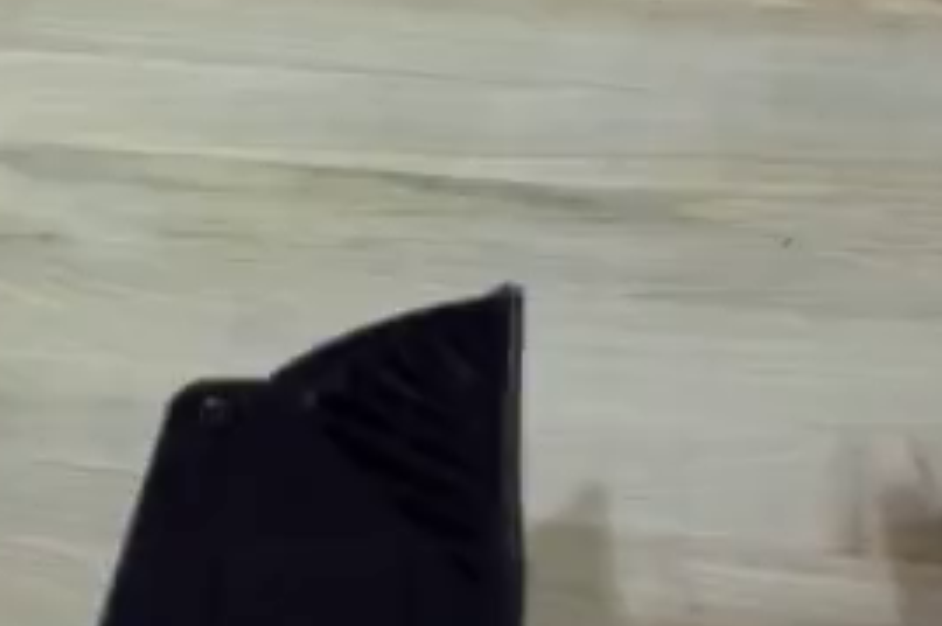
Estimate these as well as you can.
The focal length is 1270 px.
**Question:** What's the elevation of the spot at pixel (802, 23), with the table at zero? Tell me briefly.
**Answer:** It's 0.0 cm up.

